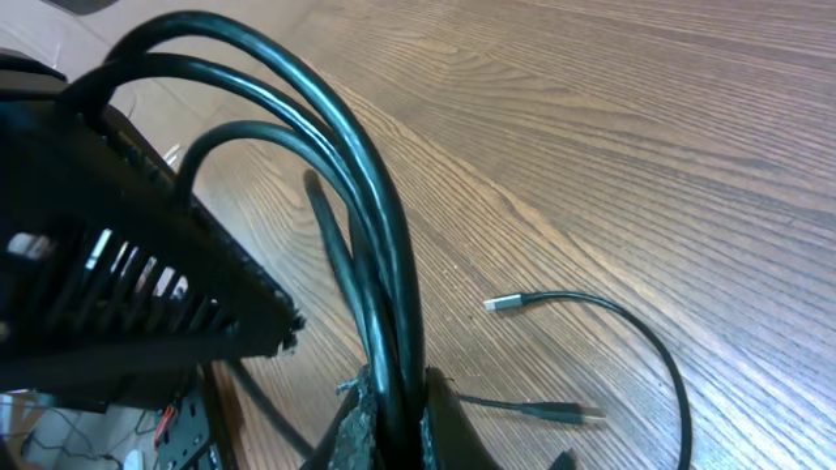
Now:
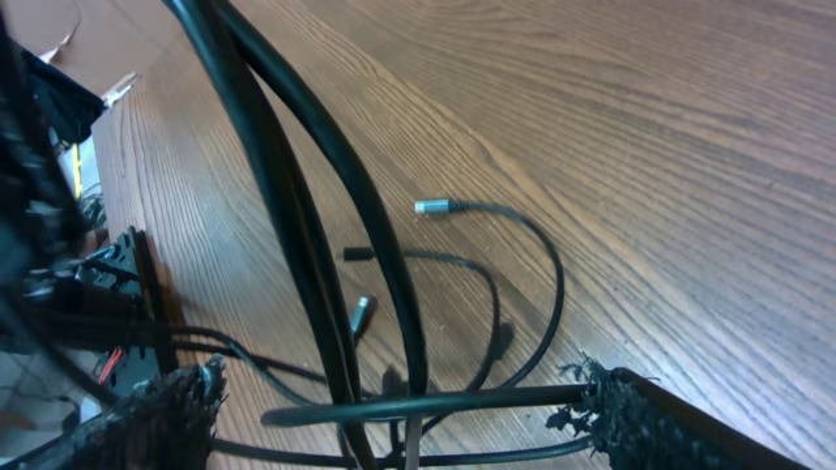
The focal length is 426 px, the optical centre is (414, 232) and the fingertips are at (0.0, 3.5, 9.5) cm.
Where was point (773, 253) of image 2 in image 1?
[801, 290]
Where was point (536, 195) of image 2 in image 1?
[559, 242]
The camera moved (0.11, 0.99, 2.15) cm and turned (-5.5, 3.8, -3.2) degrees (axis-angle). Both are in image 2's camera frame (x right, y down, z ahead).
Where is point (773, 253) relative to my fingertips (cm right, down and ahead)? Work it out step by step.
Same point in image 1: (801, 290)
Lens distortion: small
With the camera's turn undone = (801, 290) rotated by (5.5, -3.8, 3.2) degrees = (746, 266)
Shift in x = 746 - 773 = -27 px
Pixels from centre = 746 - 414 = 332 px
Depth = (focal length × move right - pixels from centre × move ahead) / shift = (426 × 0.11 - 332 × 2.15) / (-27) = (46.86 - 713.8) / (-27) = -666.94 / (-27) = 24.7 cm
Right of the camera ≈ 21.1 cm
Down from the camera ≈ 1.2 cm
Offset = (right, down, depth) - fingertips = (21.1, 1.2, 24.7) - (0.0, 3.5, 9.5) = (21.1, -2.3, 15.2) cm
Between the fingers? no
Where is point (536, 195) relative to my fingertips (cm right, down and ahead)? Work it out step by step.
Same point in image 1: (559, 242)
Lens distortion: small, but the shift is too small to rely on once the turn is undone
Depth by eye ≈ 32.9 cm
Right of the camera = (x - centre x) × depth / focal length = (536 - 414) × 32.9 / 426 = 9.4 cm
Down from the camera = (y - centre y) × depth / focal length = (195 - 232) × 32.9 / 426 = -2.9 cm
Offset = (right, down, depth) - fingertips = (9.4, -2.9, 32.9) - (0.0, 3.5, 9.5) = (9.4, -6.4, 23.4) cm
Between the fingers? no
